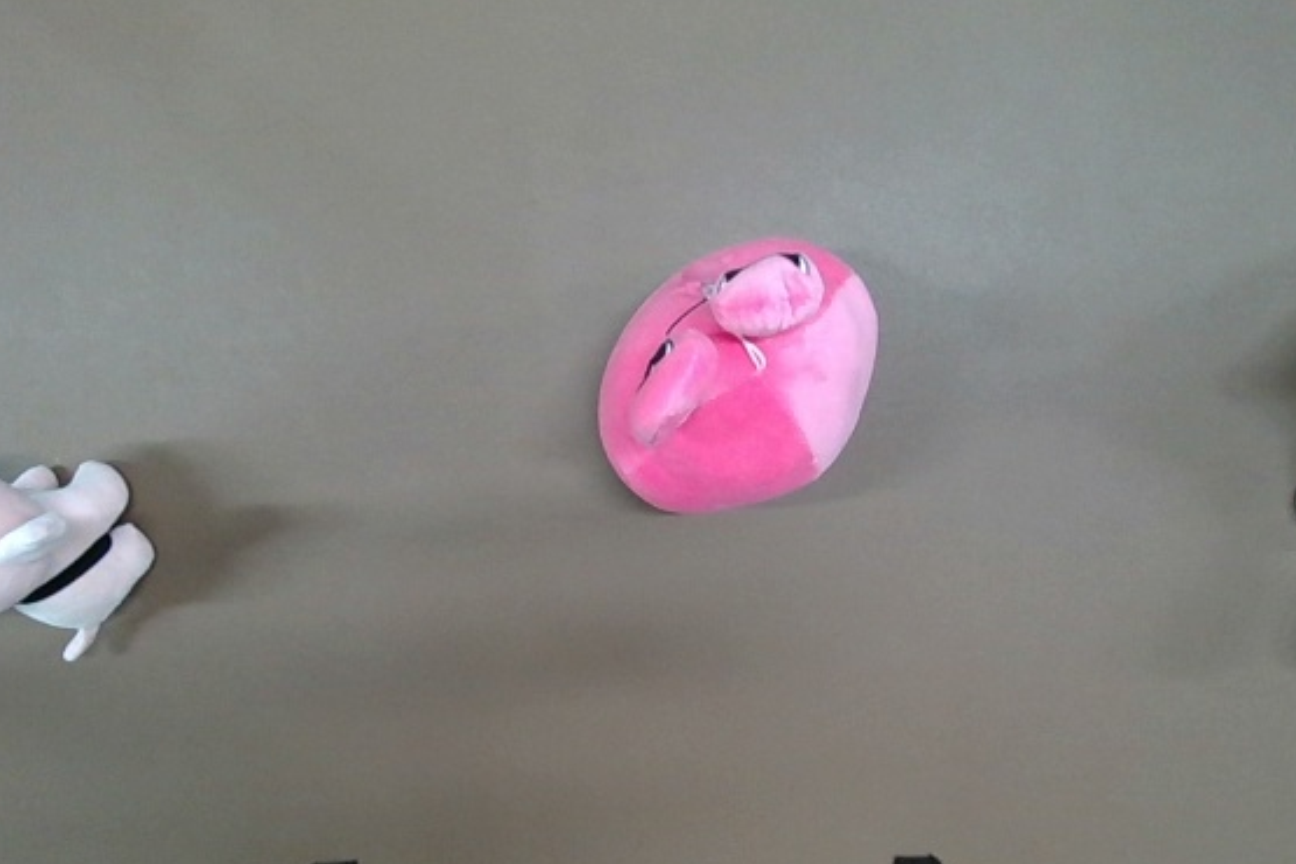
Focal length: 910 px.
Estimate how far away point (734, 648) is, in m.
0.674
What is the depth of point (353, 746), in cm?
70.8
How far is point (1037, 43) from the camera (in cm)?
57.9
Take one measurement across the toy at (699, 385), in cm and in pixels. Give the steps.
Real size ≈ 17.0 cm
Endpoints: (599, 411), (873, 342)
Apparent size = √((873 - 599)² + (411 - 342)²) = 283 px
